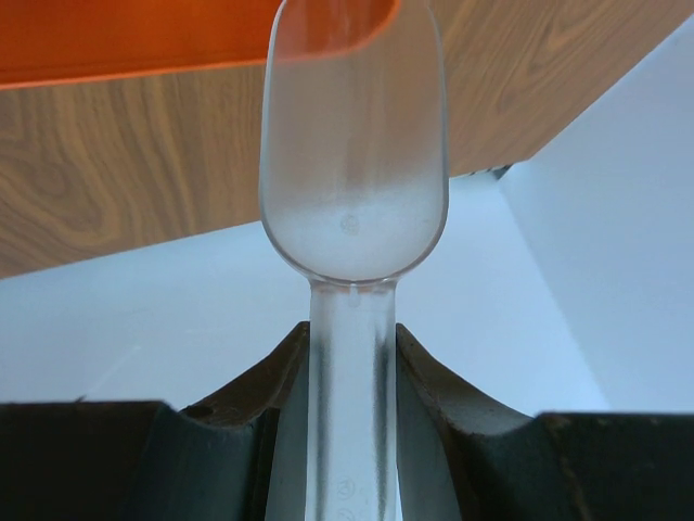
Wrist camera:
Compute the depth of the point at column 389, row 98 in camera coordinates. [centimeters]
About 11.0 cm from the camera.
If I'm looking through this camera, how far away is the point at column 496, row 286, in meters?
Looks like 0.575 m.
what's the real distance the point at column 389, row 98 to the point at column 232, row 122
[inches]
Straight line: 7.9 in.
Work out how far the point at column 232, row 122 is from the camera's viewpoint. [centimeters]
That's 28.0 cm.
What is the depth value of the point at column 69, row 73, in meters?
Close to 0.137 m.
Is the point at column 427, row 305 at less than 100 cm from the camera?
Yep.
